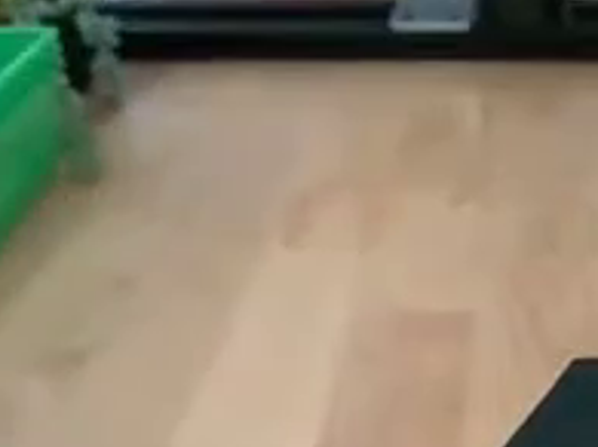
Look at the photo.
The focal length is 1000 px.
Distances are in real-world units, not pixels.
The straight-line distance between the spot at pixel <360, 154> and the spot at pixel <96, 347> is 18.5cm.
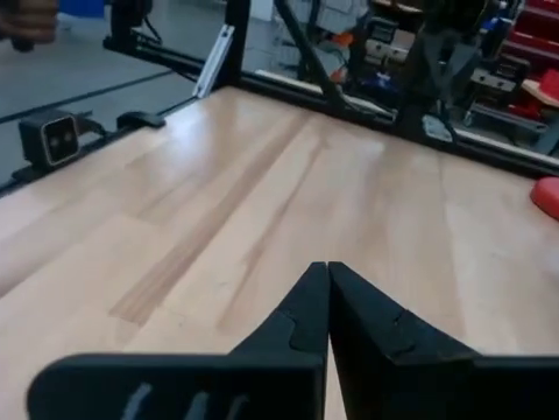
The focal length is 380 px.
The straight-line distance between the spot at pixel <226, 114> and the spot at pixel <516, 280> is 46.4cm.
